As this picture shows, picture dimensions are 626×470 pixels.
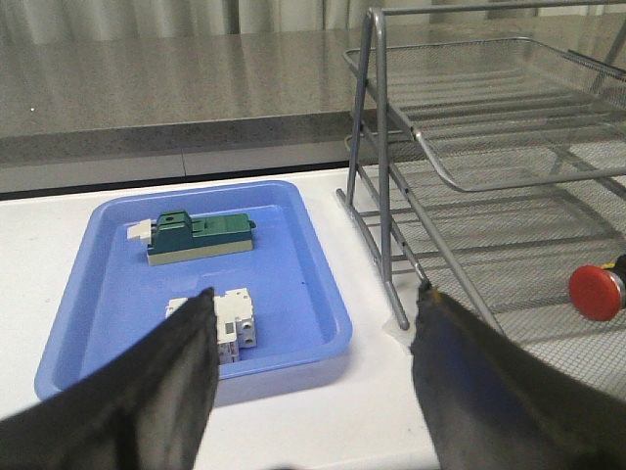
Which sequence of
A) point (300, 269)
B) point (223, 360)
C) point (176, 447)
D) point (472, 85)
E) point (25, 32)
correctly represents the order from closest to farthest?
point (176, 447)
point (223, 360)
point (300, 269)
point (472, 85)
point (25, 32)

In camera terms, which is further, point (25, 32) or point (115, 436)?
point (25, 32)

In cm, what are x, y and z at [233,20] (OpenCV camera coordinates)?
(-20.2, -48.4, 120.9)

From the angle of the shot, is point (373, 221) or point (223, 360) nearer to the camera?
point (223, 360)

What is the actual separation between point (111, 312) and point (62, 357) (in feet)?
0.27

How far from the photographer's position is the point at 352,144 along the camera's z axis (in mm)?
578

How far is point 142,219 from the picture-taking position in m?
0.63

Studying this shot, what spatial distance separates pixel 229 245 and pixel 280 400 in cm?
21.6

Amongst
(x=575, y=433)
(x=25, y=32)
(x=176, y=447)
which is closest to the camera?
(x=575, y=433)

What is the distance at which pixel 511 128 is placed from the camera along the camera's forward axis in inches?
18.99

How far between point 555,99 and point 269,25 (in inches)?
34.50

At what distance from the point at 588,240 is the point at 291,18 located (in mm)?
928

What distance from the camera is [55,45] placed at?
3.746ft

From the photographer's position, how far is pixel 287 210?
0.64m

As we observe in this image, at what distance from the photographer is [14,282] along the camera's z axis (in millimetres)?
542

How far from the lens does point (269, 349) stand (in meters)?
0.44

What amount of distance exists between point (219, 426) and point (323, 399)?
8.4 centimetres

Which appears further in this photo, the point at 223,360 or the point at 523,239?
the point at 523,239

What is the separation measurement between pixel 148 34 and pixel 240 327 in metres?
1.01

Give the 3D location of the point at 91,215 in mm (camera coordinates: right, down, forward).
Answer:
(-275, 3, 597)

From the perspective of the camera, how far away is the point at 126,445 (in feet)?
0.23

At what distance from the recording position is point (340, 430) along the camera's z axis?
37.2 centimetres

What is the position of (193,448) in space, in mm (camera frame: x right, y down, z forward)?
(-24, 47, 97)
